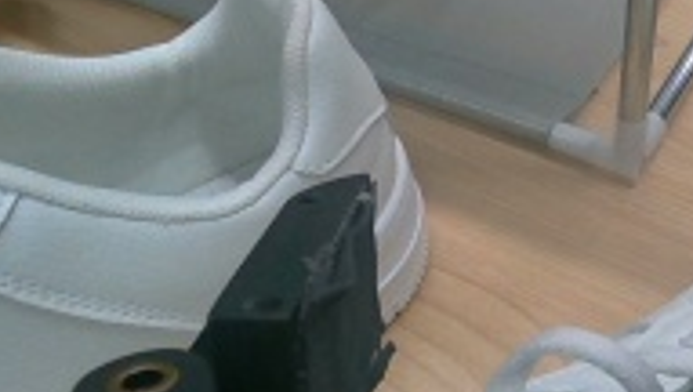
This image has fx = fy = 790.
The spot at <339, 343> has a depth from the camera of 8.5 cm.
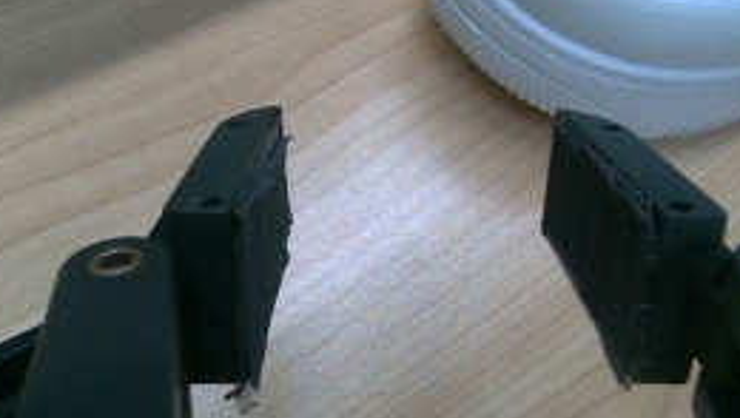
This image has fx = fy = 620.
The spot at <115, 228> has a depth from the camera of 15.4 cm.
